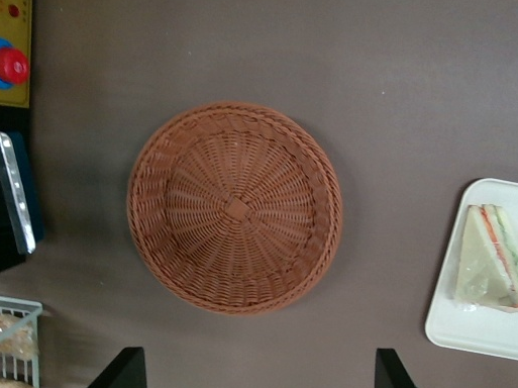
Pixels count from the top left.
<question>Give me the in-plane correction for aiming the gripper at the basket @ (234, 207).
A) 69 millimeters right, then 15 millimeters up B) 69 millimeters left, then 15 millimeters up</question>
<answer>B</answer>
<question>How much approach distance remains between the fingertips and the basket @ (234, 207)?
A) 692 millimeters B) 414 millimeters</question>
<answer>B</answer>
